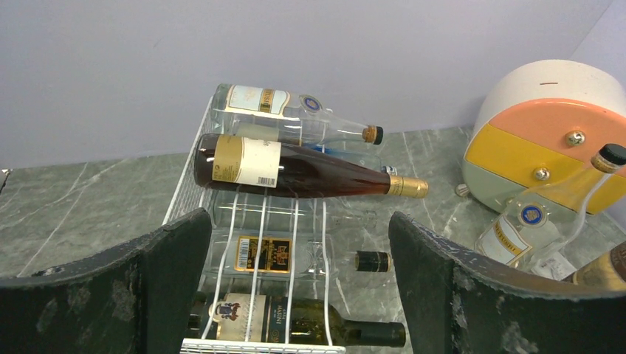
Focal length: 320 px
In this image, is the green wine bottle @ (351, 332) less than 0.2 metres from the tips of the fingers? No
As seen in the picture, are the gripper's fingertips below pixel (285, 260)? No
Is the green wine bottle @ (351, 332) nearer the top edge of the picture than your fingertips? No
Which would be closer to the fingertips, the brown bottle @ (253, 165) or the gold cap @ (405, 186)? The brown bottle
